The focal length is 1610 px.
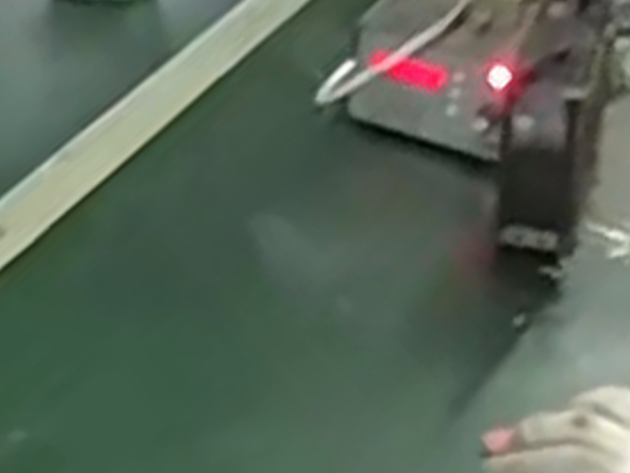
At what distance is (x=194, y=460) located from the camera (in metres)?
0.724

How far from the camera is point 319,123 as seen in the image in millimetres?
1009

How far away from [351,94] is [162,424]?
12.95 inches

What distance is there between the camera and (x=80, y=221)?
89.0 centimetres

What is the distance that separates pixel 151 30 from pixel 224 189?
0.879 ft

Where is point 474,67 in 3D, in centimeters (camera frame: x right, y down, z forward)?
(9.5, -10.2, 97.6)

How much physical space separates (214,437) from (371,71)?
12.53 inches

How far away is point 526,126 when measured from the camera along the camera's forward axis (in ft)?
2.835

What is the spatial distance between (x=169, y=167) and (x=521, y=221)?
203 mm

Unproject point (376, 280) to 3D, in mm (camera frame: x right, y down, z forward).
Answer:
(33, 24, 880)

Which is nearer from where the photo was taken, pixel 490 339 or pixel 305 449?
pixel 305 449

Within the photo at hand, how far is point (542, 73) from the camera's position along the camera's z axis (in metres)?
0.866

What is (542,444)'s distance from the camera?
0.742 metres

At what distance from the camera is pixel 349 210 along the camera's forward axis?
0.938m

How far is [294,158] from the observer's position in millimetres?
974

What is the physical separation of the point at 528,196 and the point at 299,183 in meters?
0.137

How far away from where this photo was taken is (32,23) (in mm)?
1179

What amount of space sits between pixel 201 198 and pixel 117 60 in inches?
11.24

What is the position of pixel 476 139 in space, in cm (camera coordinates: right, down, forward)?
(9.7, -5.9, 98.8)
